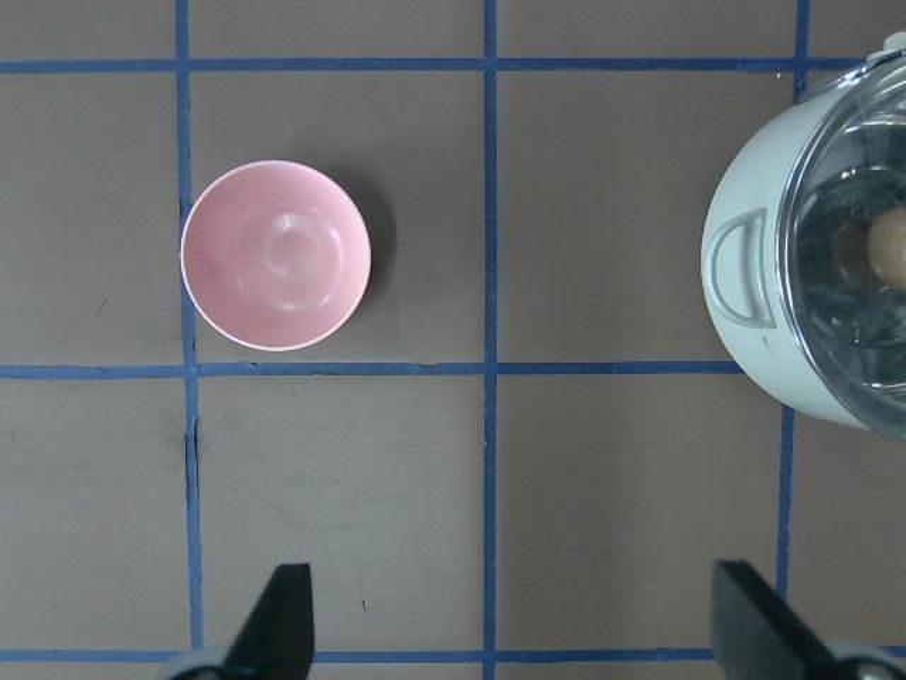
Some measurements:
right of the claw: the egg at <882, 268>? Yes.
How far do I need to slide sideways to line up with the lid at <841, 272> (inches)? 10.6 inches to the right.
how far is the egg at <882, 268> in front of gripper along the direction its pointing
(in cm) Approx. 31.1 centimeters.
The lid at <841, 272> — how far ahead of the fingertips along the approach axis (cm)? Approx. 32.6 centimeters.
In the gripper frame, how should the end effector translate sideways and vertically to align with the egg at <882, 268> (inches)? 11.4 inches to the right, 3.0 inches up.
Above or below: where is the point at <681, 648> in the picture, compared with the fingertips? Below.
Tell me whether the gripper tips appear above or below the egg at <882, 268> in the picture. Below.
